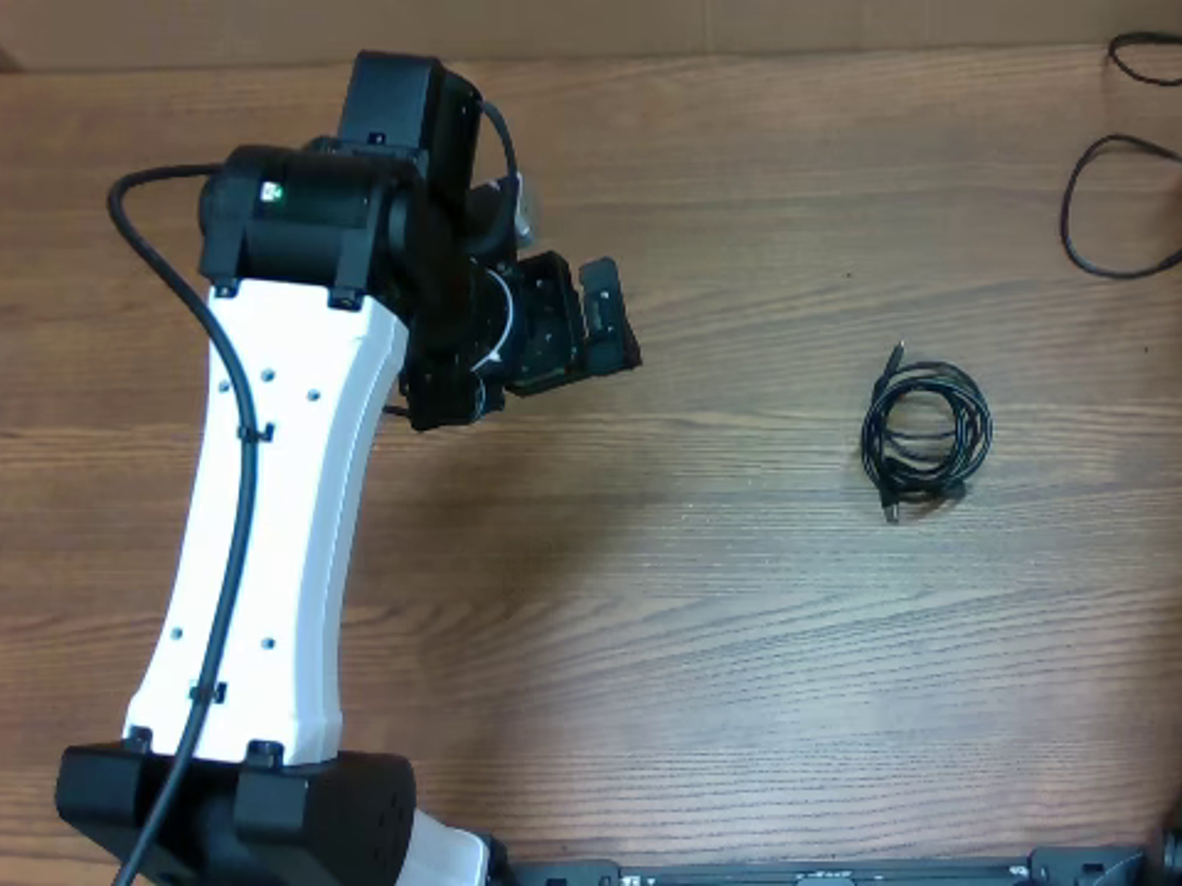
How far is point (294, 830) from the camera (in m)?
0.385
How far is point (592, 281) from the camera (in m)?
0.627
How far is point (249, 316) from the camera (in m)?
0.426
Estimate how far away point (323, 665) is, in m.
0.429
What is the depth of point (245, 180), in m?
0.437
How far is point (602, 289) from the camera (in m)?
0.617
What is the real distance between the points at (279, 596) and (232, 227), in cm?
14.4
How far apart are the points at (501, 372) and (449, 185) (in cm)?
10.9
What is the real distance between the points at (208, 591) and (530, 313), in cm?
24.5
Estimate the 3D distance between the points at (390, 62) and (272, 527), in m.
0.227
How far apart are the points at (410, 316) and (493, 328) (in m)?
0.100
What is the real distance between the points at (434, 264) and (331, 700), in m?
0.183
